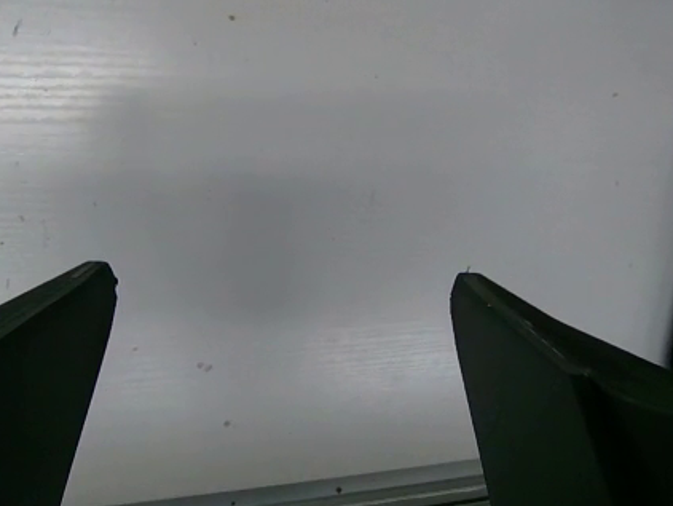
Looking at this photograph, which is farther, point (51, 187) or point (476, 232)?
point (476, 232)

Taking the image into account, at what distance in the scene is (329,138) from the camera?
368mm

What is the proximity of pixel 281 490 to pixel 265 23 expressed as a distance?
11.41 inches

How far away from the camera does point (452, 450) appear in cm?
44.6

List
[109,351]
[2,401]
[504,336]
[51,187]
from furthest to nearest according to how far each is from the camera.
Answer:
[109,351] → [51,187] → [504,336] → [2,401]

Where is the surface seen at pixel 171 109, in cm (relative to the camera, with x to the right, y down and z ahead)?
(-9.1, -7.9, 33.5)

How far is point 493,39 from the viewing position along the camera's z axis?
15.32 inches

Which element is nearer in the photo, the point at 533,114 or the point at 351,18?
the point at 351,18

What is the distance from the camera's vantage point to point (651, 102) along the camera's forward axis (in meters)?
0.439

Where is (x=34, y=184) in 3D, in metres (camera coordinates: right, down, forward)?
(-0.160, -0.036, 0.320)

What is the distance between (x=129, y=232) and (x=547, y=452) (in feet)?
0.942

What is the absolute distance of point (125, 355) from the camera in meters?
0.356

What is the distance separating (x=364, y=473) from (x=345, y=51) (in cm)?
27.2

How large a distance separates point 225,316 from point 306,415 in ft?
0.283

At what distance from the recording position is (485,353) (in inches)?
5.05

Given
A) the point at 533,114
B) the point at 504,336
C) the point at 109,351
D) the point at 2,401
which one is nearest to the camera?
the point at 2,401

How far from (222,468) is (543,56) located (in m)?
0.331

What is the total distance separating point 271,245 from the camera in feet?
1.215

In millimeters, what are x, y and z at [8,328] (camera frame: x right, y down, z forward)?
(-52, 12, 97)

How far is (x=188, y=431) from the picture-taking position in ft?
1.244

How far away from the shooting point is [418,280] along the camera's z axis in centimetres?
40.7

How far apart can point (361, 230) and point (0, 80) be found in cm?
21.6

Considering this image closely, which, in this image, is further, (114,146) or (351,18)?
(351,18)
